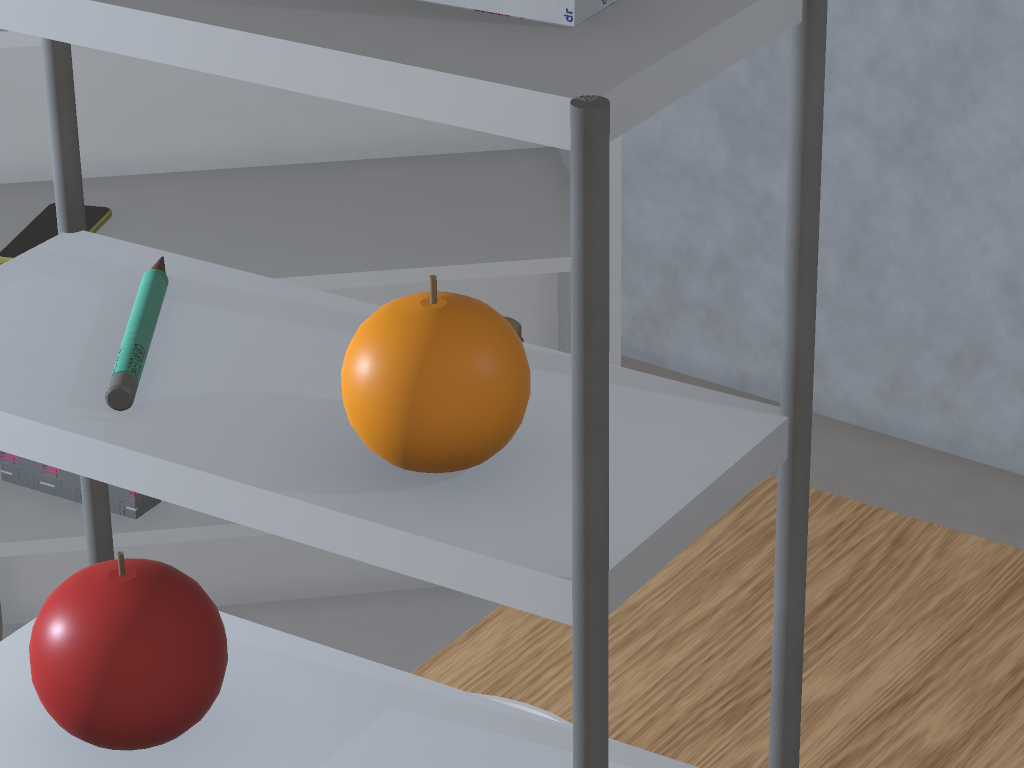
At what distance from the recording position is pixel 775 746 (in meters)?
1.13

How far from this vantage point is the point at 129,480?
1059 mm

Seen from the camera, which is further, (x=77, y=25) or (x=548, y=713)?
(x=548, y=713)

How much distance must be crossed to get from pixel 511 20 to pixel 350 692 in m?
0.38

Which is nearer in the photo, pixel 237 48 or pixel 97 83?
pixel 237 48

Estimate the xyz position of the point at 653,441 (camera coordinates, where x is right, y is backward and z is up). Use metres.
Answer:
(0.052, -1.053, -0.021)

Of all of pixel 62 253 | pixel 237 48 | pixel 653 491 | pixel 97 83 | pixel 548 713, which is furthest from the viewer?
pixel 97 83

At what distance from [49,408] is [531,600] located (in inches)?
8.72

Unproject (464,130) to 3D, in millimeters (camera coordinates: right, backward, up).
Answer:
(-53, -3215, 285)

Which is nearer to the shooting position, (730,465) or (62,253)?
(730,465)

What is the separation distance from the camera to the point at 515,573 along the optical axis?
3.195 ft

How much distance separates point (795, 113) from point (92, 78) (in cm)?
219.3

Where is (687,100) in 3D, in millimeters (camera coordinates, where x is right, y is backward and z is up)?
(236, -3848, 381)

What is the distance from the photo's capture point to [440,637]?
11.032 feet

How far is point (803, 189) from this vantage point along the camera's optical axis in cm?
102.7

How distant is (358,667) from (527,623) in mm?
407

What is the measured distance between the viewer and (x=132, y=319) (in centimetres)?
113.0

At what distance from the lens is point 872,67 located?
365.1 centimetres

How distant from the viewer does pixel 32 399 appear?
1.09 metres

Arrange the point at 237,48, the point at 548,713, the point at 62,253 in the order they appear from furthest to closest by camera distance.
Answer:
the point at 548,713 > the point at 62,253 > the point at 237,48

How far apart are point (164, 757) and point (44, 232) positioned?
6.215ft

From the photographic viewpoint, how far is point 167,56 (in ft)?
3.18

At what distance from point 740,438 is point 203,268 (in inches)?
10.53
